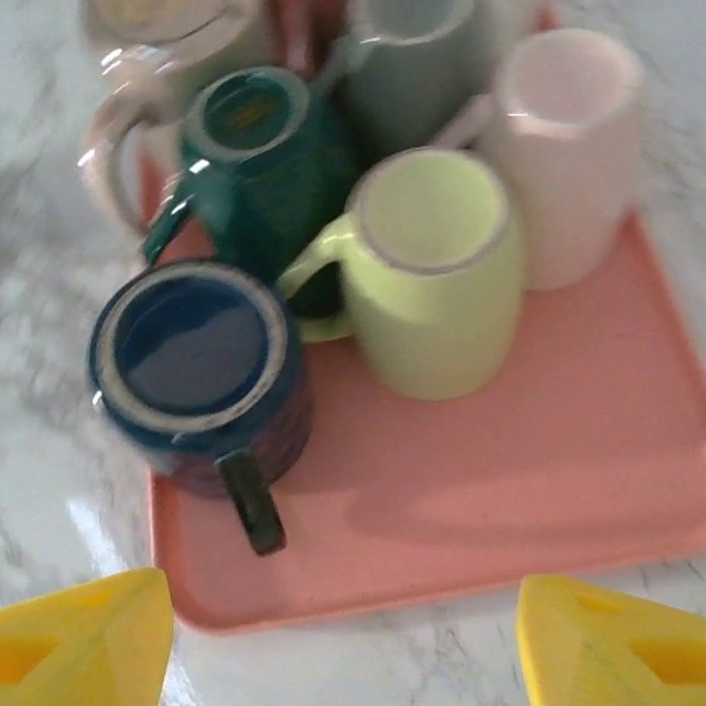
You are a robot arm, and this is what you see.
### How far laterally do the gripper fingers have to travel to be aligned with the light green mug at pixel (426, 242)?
Right 2.9 cm.

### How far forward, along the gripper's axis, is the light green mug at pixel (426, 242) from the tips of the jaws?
~14.5 cm.

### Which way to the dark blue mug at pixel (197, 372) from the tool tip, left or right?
Left.

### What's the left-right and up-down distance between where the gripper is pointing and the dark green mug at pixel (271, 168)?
Left 2.9 cm / up 4.6 cm.

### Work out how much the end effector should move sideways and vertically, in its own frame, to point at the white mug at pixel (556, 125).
Right 7.9 cm / up 6.2 cm.

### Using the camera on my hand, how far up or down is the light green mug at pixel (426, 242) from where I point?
Up 2.4 cm.

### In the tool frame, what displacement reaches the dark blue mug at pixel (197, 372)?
Left 5.6 cm / down 2.3 cm / forward 13.4 cm.

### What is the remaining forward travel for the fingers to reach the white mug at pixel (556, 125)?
~17.6 cm.

